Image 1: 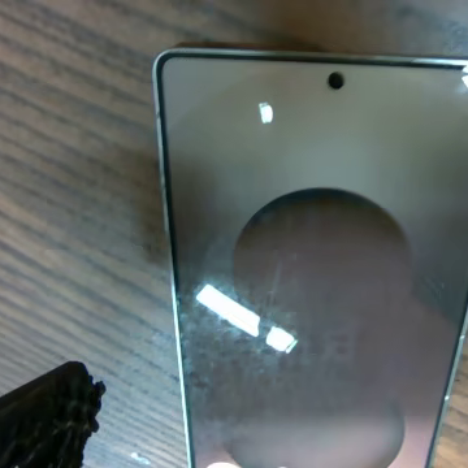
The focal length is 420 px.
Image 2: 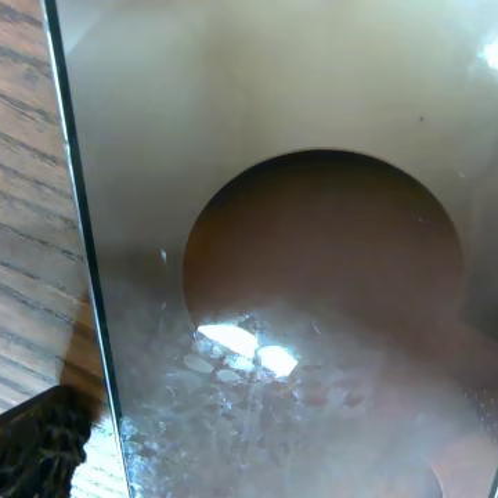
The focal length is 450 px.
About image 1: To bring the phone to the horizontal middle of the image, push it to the left.
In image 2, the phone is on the right.
